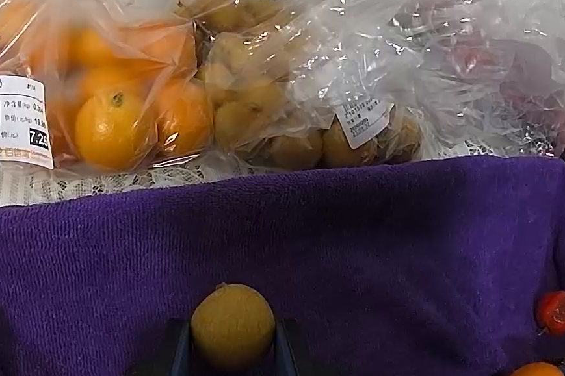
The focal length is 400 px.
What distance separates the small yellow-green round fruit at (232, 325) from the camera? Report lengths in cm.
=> 10.9 cm
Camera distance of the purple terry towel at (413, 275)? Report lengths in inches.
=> 6.1 in
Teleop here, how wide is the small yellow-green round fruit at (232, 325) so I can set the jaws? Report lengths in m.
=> 0.024 m
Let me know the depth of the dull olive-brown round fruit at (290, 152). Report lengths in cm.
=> 16.3 cm
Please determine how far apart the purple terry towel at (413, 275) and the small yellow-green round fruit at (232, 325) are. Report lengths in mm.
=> 90 mm
